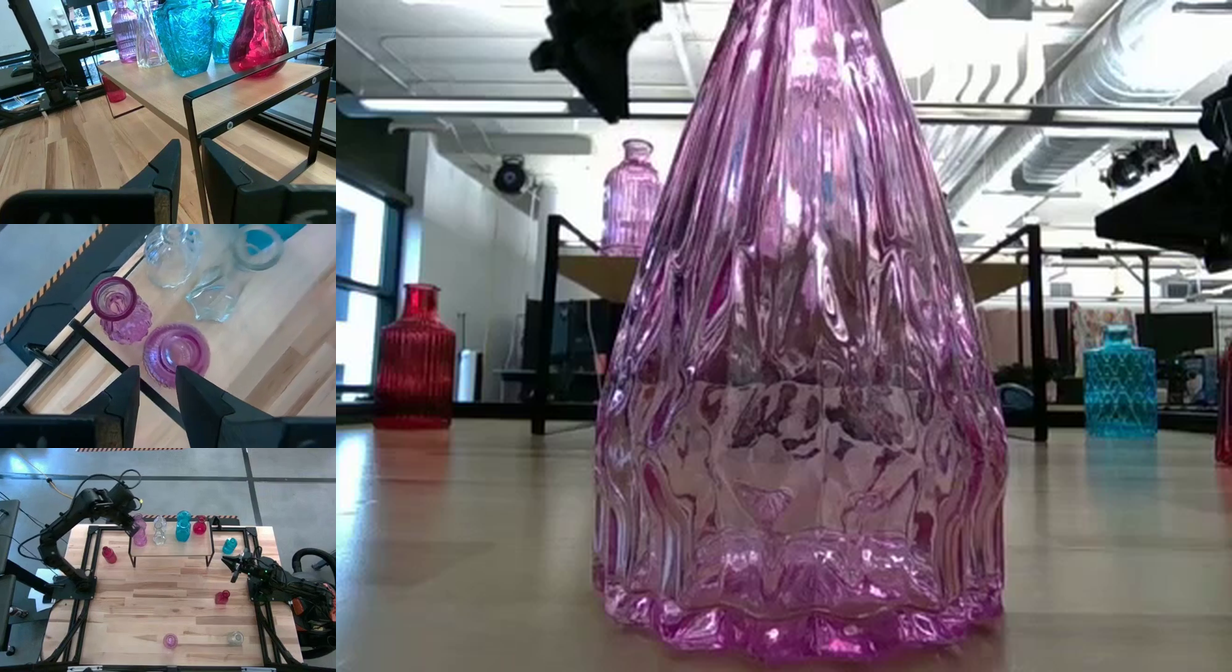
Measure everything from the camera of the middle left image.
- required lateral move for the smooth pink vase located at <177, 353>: right
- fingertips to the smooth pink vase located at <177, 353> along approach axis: 41 mm
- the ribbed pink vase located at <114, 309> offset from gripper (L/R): left by 32 mm
